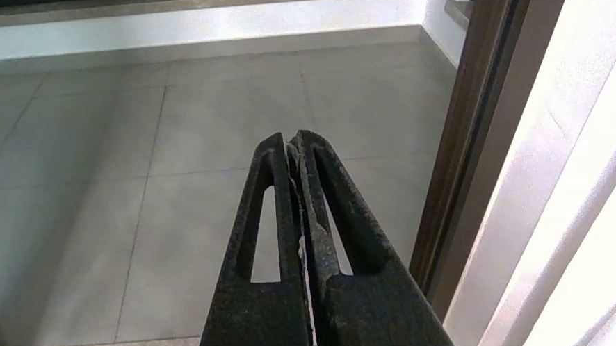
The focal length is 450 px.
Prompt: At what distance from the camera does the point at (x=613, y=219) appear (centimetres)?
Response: 38.8

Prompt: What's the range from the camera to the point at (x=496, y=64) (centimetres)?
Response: 43.7

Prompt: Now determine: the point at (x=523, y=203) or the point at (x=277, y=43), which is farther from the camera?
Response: point at (x=277, y=43)

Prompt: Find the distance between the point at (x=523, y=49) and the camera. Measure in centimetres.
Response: 39.3

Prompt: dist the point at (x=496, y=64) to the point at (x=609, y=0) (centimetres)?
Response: 11.3

